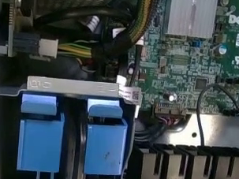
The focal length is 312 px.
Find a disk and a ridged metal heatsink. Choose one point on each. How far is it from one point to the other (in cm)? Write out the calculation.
Disk: at (73, 172), depth ~ 17.9 cm
Ridged metal heatsink: at (191, 13), depth ~ 27.8 cm
Gap across the image ~ 16.6 cm
Depth gap = 27.8 - 17.9 = 9.9 cm
Total distance = sqrt(gap across the image**2 + depth gap**2) = sqrt(16.6**2 + 9.9**2) = 19.3 cm
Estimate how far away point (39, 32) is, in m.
0.22
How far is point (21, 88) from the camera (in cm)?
14.9
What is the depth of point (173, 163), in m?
0.24
